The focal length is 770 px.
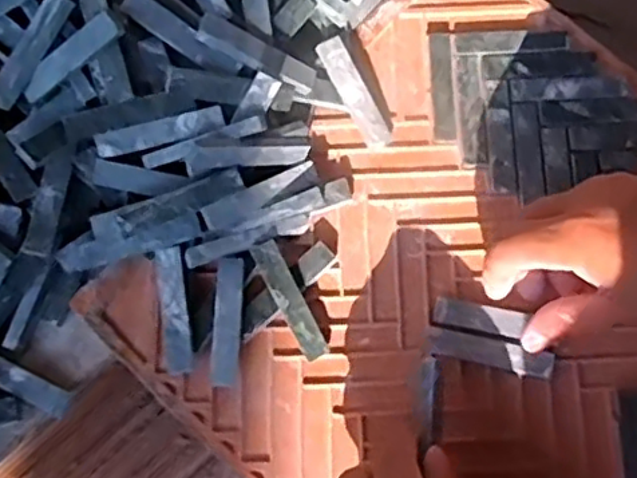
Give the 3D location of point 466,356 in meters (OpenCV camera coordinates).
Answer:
(0.074, 0.058, 0.380)

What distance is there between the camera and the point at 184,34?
37.8 centimetres

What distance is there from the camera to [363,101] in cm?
40.0

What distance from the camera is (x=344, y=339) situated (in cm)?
39.4

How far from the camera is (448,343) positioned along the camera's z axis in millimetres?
381

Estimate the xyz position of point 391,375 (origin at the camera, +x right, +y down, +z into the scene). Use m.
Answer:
(0.037, 0.069, 0.389)

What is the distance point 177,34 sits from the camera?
0.378 m

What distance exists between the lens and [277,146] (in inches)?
15.23

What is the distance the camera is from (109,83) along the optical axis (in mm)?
380

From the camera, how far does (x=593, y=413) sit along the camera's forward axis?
1.220 feet

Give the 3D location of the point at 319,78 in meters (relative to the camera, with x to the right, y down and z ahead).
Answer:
(0.001, -0.085, 0.406)

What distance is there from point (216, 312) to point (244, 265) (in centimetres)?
2.7

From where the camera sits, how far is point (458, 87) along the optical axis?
40.8cm

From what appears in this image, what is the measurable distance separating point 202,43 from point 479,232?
0.556 ft

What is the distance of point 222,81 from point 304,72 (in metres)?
0.044

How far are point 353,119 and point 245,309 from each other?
114mm

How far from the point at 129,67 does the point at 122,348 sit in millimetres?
139

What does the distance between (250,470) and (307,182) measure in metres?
0.145
